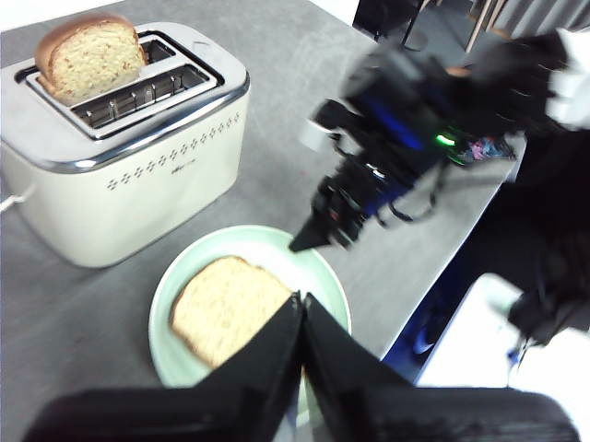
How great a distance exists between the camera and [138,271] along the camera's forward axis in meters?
0.49

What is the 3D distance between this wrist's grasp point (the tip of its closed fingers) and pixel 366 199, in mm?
261

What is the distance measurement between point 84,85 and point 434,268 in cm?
48.2

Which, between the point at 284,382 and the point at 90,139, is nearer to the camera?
the point at 284,382

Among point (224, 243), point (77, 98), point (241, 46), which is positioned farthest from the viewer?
point (241, 46)

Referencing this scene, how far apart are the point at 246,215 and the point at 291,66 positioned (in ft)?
1.28

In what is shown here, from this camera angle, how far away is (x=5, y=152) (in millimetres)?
365

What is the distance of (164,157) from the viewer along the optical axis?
0.41 metres

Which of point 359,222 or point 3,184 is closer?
point 359,222

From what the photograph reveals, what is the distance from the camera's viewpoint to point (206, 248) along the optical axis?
0.46 metres

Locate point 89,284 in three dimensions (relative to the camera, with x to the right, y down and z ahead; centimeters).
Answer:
(-23.7, 7.1, 47.1)

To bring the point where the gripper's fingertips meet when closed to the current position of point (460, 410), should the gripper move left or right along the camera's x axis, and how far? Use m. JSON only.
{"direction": "right", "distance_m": 0.020}

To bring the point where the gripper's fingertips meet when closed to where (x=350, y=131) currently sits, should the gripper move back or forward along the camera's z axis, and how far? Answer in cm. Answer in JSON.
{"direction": "forward", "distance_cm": 22.7}

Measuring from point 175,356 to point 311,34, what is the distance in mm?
761

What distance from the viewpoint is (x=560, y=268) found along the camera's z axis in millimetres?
465

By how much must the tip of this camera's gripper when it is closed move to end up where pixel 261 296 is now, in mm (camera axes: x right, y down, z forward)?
(-44, 55, 320)

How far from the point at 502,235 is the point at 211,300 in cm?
78.5

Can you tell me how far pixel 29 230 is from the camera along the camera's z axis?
19.52 inches

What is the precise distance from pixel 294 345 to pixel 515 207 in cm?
100.7

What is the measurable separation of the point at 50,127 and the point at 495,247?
918 millimetres

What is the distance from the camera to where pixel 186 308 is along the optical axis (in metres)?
0.43

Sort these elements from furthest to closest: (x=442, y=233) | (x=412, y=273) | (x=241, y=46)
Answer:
(x=241, y=46) > (x=442, y=233) > (x=412, y=273)

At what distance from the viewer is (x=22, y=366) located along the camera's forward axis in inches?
16.06

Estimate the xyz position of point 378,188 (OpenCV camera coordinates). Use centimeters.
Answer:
(6.8, -3.0, 37.2)

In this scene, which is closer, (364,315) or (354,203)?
(354,203)

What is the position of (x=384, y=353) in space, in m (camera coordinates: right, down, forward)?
(0.098, 0.156, 0.497)

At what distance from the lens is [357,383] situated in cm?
7.9
